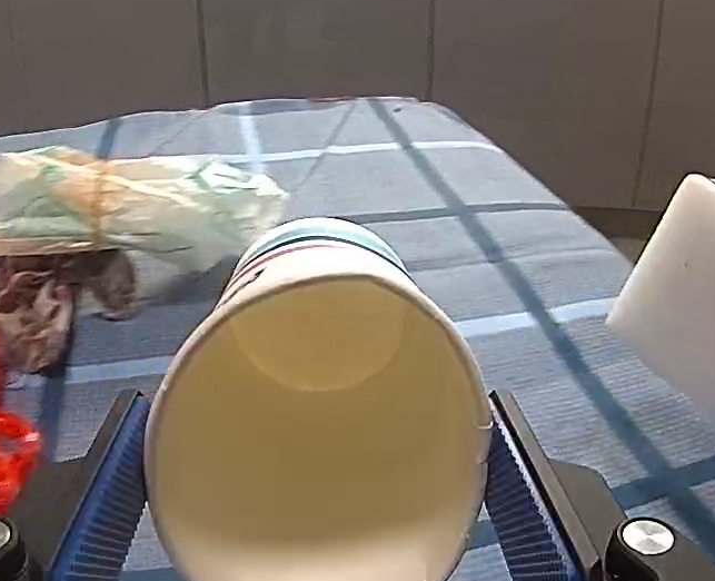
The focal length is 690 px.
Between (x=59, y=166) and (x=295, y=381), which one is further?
(x=59, y=166)

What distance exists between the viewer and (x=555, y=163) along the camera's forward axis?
4.191 feet

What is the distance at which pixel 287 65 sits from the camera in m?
1.221

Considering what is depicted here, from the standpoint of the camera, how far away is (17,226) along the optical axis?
26.5 cm

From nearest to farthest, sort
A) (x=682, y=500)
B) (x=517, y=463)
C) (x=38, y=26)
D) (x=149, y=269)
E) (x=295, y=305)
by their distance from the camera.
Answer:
(x=517, y=463) → (x=295, y=305) → (x=682, y=500) → (x=149, y=269) → (x=38, y=26)

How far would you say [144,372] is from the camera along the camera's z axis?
0.882ft

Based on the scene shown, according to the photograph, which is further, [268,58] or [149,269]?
[268,58]

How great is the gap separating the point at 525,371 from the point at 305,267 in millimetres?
181

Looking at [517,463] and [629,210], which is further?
[629,210]

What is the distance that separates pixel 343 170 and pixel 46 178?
20.8 centimetres

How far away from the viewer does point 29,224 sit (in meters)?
0.267

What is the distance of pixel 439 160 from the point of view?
450mm

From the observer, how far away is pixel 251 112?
1.677 feet

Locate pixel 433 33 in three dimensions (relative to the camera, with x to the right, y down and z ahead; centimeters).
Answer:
(14.0, -45.5, 116.4)

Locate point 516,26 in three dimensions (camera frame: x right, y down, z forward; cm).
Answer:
(29.1, -46.6, 114.2)

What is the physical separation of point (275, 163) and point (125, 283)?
180 mm

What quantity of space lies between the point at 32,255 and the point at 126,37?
3.559 feet

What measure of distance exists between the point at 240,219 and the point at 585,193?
1.136 m

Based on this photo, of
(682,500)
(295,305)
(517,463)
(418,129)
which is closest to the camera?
(517,463)

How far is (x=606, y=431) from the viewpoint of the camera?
24.0 centimetres

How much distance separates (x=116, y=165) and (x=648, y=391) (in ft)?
0.810

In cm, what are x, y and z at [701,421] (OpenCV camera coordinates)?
(13.3, 5.2, 24.0)

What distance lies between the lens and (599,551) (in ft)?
0.263
